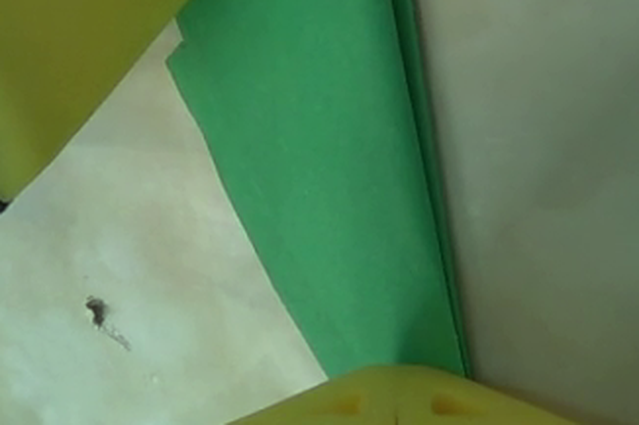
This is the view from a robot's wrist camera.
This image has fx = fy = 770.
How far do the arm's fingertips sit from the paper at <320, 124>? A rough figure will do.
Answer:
4 cm
